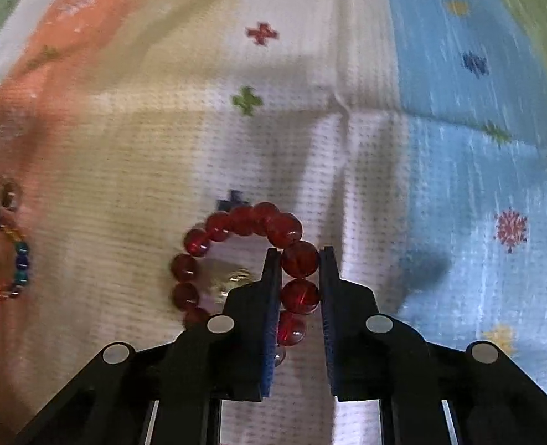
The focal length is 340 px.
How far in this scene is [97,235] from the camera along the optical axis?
165 millimetres

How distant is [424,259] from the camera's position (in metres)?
0.14

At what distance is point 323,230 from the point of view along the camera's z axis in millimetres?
153

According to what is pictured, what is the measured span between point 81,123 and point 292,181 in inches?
5.63

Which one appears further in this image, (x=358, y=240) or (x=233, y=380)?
(x=358, y=240)

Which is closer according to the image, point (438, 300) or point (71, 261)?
point (438, 300)

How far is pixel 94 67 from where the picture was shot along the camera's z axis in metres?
0.20

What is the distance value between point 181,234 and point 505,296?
162 mm

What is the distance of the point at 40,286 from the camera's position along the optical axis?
0.527 feet

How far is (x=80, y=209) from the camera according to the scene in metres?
0.17

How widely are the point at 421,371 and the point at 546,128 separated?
193 millimetres

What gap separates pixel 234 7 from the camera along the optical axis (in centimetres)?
20.1

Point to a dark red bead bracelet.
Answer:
[245,220]

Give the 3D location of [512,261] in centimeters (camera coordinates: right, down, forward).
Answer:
(11.9, 2.4, 14.0)

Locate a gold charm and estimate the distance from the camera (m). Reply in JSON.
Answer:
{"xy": [228, 278], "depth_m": 0.152}

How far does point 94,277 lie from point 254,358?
0.12m

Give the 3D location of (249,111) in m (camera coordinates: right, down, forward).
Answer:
(-0.013, -0.058, 0.173)

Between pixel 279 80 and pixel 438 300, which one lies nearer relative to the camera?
pixel 438 300

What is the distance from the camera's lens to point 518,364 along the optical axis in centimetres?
12.7
